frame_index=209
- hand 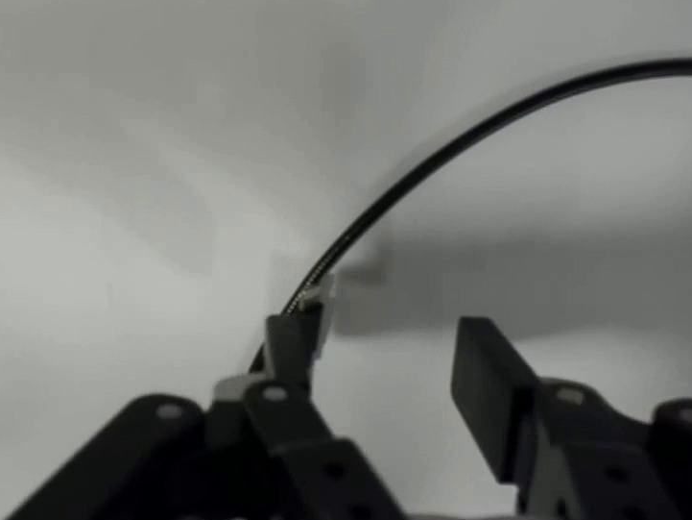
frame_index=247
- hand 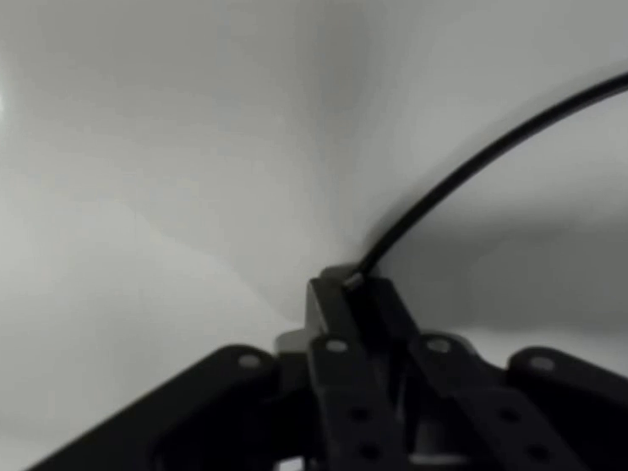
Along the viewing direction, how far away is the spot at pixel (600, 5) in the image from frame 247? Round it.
15 centimeters

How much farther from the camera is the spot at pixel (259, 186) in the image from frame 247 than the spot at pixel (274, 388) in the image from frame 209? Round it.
4 centimeters

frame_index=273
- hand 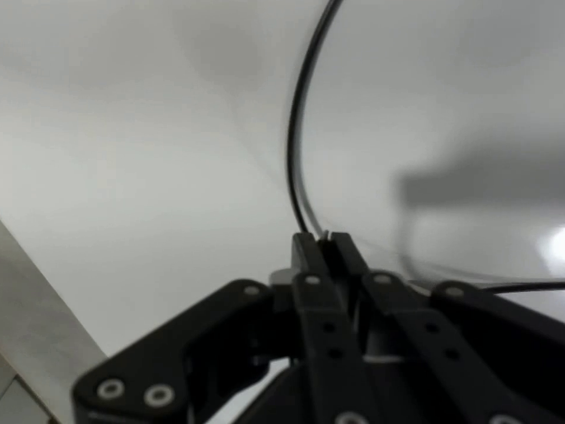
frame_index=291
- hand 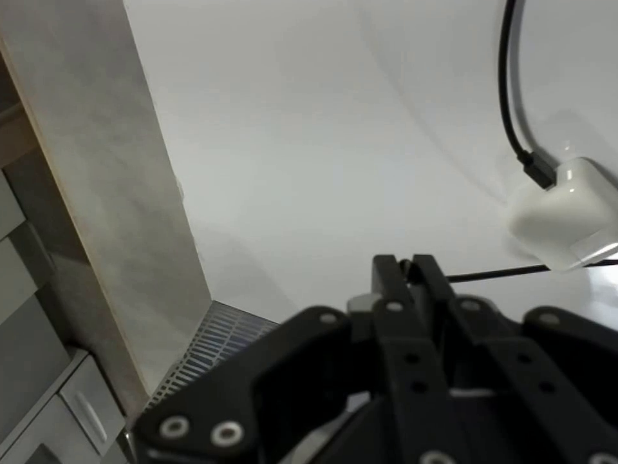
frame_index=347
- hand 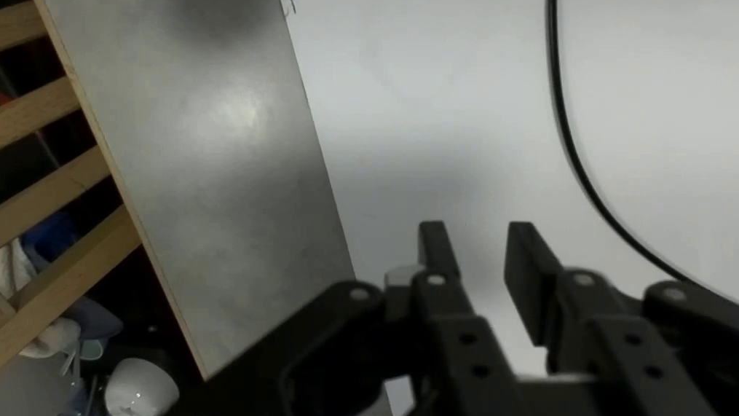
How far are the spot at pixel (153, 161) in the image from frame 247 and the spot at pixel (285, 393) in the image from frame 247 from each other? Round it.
8 centimeters

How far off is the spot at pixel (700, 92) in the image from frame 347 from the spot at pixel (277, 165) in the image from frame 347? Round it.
22 centimeters

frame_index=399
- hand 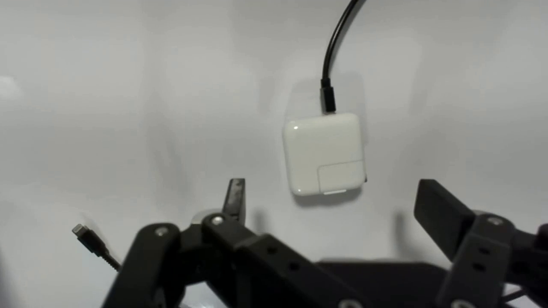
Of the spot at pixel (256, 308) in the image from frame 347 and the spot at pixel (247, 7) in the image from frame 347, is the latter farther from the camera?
No

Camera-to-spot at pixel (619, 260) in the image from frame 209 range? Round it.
20 centimeters

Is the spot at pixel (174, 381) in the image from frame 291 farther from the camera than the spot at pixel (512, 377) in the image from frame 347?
Yes

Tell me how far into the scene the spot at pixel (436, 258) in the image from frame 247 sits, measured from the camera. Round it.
17 centimeters

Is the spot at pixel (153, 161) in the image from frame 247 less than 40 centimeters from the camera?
Yes

